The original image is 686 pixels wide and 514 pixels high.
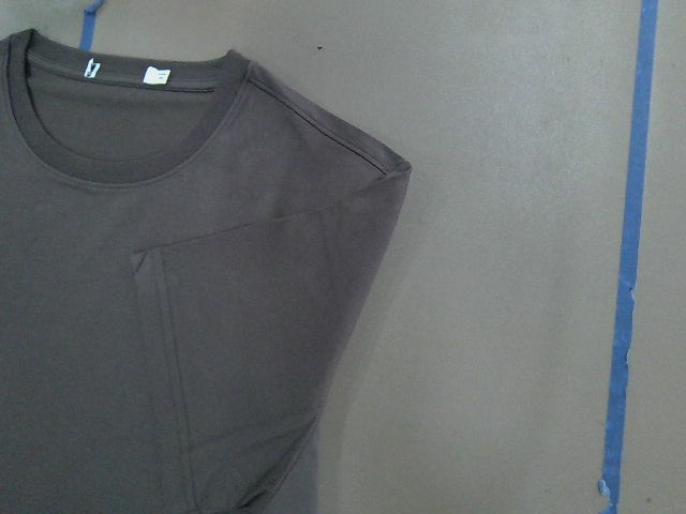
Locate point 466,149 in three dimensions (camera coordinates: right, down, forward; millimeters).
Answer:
(81, -70, 328)

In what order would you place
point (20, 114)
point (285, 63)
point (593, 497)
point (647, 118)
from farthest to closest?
point (20, 114), point (285, 63), point (647, 118), point (593, 497)

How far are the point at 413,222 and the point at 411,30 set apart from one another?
137 millimetres

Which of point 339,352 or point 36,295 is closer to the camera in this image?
point 339,352

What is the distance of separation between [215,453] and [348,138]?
0.23m

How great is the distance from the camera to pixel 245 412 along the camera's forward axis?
0.32m

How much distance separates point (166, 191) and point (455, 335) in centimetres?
22.2

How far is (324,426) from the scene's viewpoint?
1.031ft

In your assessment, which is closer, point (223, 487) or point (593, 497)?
point (593, 497)

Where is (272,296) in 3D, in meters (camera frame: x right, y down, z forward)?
(-0.048, 0.027, 0.330)

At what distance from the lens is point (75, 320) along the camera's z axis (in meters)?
0.35

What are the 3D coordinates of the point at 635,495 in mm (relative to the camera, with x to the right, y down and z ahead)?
(167, 138, 283)

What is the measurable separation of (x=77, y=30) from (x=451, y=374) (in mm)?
379

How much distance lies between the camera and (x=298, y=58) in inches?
13.97

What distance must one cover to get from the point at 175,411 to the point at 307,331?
0.10m

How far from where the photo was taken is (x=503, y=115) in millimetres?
328

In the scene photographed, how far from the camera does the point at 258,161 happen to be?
0.35 meters

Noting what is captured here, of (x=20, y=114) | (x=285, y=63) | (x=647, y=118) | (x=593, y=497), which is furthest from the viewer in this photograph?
(x=20, y=114)

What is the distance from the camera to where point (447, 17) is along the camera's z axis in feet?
1.13

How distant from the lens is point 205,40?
367mm

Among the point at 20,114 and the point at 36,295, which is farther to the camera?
the point at 20,114

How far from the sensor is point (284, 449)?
31.5 centimetres

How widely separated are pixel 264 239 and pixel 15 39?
26.7 centimetres
